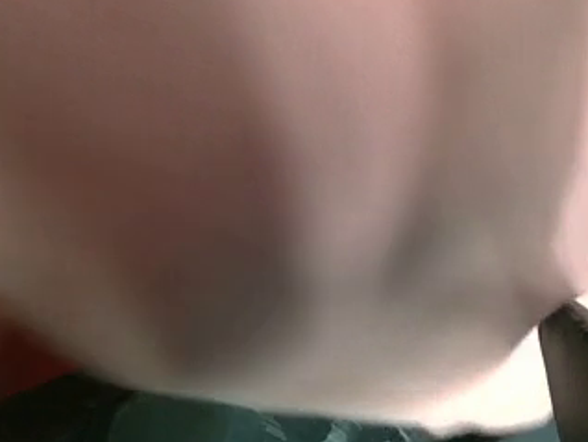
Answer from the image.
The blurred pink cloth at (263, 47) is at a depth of 10.2 cm.
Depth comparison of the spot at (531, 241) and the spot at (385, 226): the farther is the spot at (531, 241).
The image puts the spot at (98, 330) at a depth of 11.8 cm.
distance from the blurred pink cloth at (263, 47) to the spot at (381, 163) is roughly 3.2 cm
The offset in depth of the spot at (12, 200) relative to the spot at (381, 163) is -2.3 cm.
